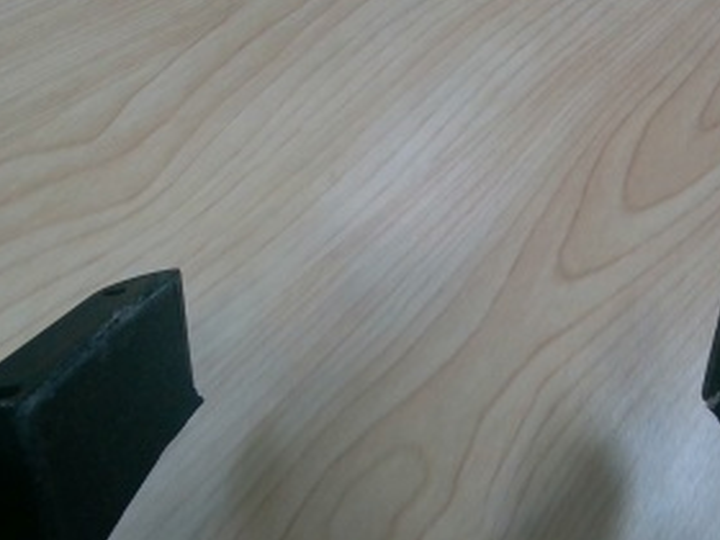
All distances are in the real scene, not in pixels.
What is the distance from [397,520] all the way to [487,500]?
18 mm

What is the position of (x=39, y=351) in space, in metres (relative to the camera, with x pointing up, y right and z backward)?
(-0.010, -0.038, -0.069)

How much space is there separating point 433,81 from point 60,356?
0.130 m

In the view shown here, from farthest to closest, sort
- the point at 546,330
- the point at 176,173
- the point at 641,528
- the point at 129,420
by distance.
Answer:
1. the point at 176,173
2. the point at 546,330
3. the point at 641,528
4. the point at 129,420

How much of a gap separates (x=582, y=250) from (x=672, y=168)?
0.129 feet

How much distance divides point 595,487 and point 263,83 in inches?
5.31

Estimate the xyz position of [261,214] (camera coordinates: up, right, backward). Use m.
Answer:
(0.014, -0.024, -0.141)

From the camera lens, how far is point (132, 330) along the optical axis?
0.076 meters

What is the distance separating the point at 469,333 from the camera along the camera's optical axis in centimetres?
12.4

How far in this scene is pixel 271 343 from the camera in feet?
0.408

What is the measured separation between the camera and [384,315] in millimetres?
127

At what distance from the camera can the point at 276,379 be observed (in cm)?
12.0

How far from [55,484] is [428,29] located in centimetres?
15.9

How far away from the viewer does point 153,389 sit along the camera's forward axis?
8.1 cm

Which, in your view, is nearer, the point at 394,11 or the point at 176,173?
the point at 176,173

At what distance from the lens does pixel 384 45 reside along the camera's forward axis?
17.2 centimetres

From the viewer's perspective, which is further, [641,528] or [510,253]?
[510,253]

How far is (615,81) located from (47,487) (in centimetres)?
16.9

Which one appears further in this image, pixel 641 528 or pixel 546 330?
pixel 546 330

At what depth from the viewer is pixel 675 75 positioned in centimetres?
16.2

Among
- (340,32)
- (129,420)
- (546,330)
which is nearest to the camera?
(129,420)

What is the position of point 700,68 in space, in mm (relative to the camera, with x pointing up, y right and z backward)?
(62, 104, -163)

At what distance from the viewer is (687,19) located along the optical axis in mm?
175
